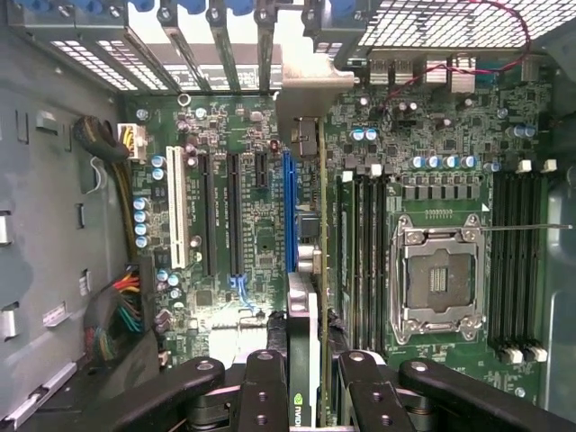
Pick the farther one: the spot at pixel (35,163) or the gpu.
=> The spot at pixel (35,163)
